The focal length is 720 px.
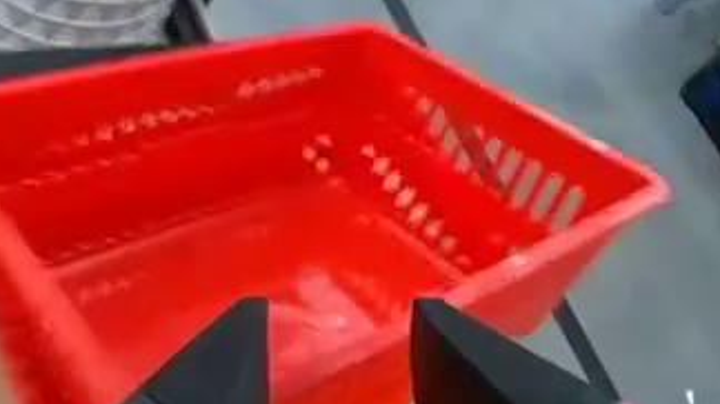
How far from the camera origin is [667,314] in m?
1.74

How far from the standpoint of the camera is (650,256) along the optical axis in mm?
1812

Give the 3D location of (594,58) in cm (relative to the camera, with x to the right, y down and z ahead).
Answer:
(65.3, -40.4, 214.6)

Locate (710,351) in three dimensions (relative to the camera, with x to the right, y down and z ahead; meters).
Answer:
(0.794, 0.346, 1.748)

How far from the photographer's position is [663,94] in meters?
2.24

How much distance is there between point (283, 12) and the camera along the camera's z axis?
1.62m

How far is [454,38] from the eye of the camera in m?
1.86

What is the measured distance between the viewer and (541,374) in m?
0.08

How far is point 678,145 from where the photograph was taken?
214.4 centimetres

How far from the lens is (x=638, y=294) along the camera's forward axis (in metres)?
1.73

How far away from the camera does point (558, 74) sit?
2015mm

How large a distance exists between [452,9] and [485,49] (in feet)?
0.45

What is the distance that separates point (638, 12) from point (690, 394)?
1297 mm

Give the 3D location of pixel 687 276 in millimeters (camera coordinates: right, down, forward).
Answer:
(787, 183, 1853)
